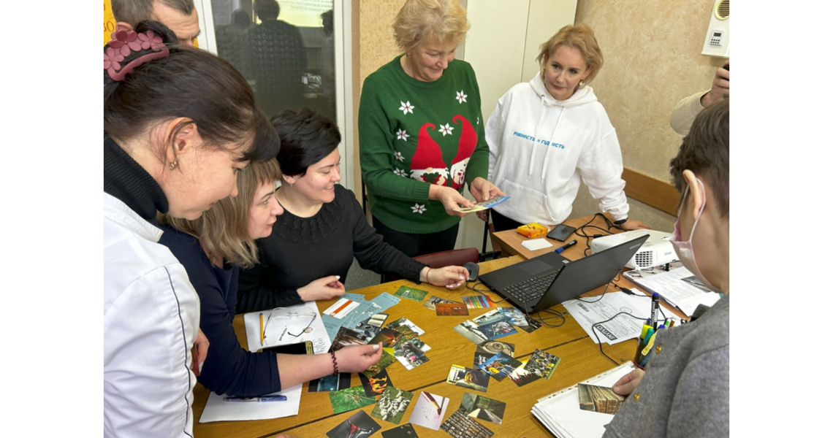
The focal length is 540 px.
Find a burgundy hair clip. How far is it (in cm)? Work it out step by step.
Location: (131, 47)
Opposite edges: (104, 63), (161, 39)
Size in the image = √((161 - 104)² + (63 - 39)²) = 62 px
Actual size ≈ 9.0 cm
Distance from the camera = focal length · actual size / size in the image = 540 · 9.0 / 62 = 78.4 cm
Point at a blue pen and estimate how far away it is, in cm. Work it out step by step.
Location: (256, 398)
Opposite edges: (222, 398), (286, 398)
Size in the image = 286 - 222 = 64 px
Actual size ≈ 12.8 cm
Distance from the camera = focal length · actual size / size in the image = 540 · 12.8 / 64 = 108.0 cm
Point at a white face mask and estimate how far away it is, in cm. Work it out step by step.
Location: (687, 246)
Opposite edges: (685, 187), (706, 286)
Size in the image = √((706 - 685)² + (286 - 187)²) = 101 px
Actual size ≈ 14.9 cm
Distance from the camera = focal length · actual size / size in the image = 540 · 14.9 / 101 = 79.7 cm
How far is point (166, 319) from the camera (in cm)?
72.5
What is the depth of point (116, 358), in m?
0.699
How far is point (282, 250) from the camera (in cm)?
146.3
